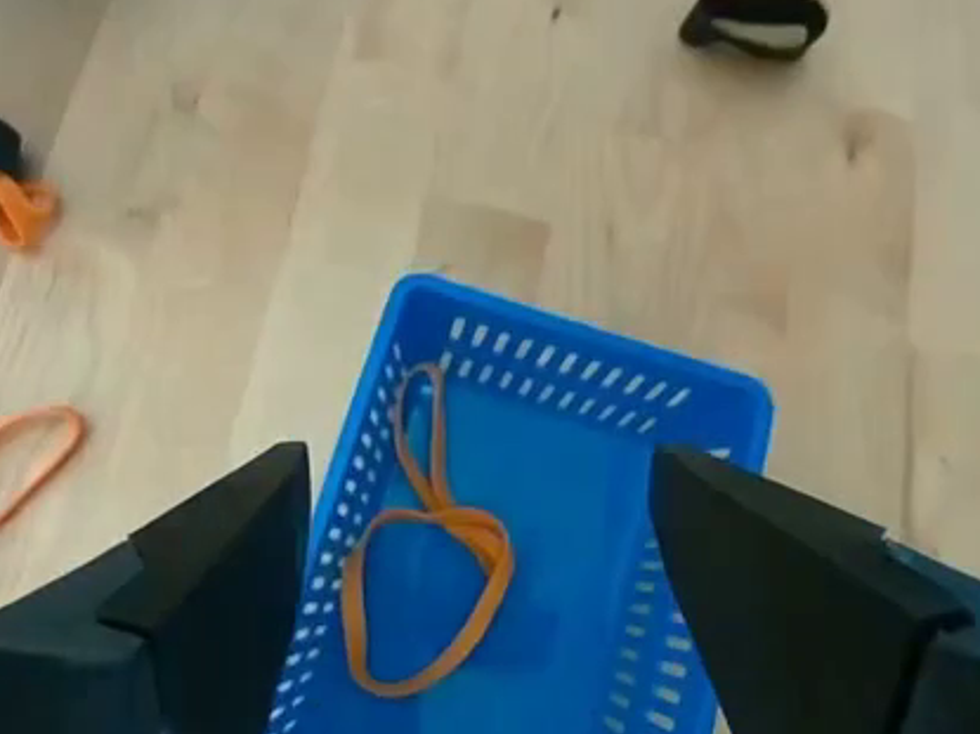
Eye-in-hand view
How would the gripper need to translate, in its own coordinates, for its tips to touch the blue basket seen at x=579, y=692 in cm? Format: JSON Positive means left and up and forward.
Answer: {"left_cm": -4, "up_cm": -13, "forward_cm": 10}
